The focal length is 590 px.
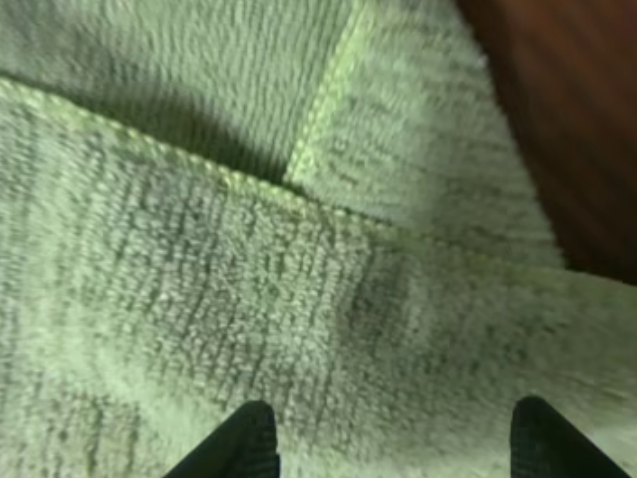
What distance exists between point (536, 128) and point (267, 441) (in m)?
0.079

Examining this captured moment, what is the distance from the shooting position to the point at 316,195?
0.118 metres

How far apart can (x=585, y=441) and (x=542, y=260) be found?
0.054m

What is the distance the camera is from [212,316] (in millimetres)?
127

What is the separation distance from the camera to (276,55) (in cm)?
11.1

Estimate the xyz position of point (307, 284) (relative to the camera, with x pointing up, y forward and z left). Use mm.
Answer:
(-9, 122, 2)

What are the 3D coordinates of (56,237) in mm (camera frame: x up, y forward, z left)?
(0, 124, 52)

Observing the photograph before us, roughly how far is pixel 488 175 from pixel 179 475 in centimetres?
7.7

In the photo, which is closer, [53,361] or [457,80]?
[457,80]

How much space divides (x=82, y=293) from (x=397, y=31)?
0.083 metres

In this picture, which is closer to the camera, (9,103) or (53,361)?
(9,103)

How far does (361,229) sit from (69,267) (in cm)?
6.0

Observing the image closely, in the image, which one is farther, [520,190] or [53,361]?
[53,361]

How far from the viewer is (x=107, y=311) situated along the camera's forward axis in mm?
128

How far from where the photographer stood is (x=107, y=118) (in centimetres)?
11.5

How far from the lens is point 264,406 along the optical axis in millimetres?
93

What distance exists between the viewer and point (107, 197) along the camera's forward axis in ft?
0.389

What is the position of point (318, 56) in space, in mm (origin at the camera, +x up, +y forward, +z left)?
(34, 111, 0)

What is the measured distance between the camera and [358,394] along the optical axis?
0.430ft

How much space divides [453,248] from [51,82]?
0.276ft

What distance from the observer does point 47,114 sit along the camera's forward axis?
114 millimetres
